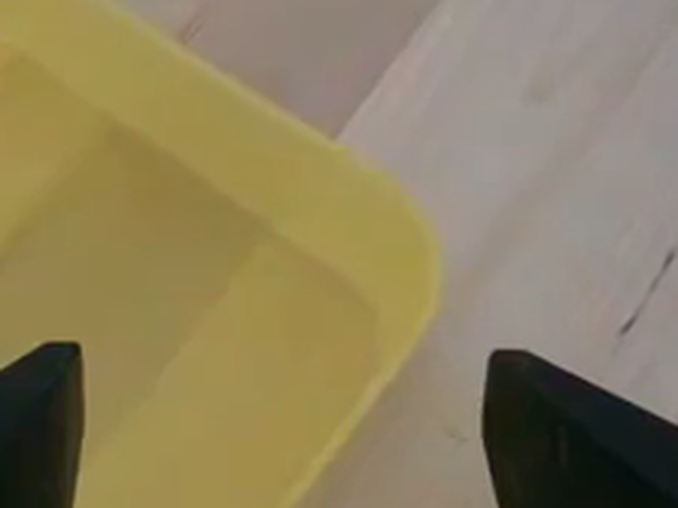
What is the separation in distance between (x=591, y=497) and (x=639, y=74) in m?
0.16

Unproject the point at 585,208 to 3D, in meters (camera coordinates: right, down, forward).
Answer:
(0.052, -0.010, 0.222)

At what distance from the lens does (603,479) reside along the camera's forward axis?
0.277 ft

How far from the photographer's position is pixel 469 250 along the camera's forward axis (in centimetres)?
22.1

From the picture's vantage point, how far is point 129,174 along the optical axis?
232 mm

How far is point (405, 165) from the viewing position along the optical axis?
0.746 ft

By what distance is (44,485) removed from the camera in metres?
0.09

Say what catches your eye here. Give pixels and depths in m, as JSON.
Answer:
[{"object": "yellow tray", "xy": [123, 177], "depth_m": 0.232}]

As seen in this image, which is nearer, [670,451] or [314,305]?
[670,451]

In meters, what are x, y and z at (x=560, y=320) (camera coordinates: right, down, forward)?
(0.045, 0.014, 0.216)

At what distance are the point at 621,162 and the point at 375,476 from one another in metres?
0.09

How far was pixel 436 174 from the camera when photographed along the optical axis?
22.6 cm

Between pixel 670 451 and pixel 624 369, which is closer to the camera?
pixel 670 451

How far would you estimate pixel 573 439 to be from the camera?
0.09m

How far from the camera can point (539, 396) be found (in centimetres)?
9.5

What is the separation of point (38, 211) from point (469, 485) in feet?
0.38

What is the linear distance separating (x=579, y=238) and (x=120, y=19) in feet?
0.36

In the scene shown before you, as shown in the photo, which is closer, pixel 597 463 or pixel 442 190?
pixel 597 463
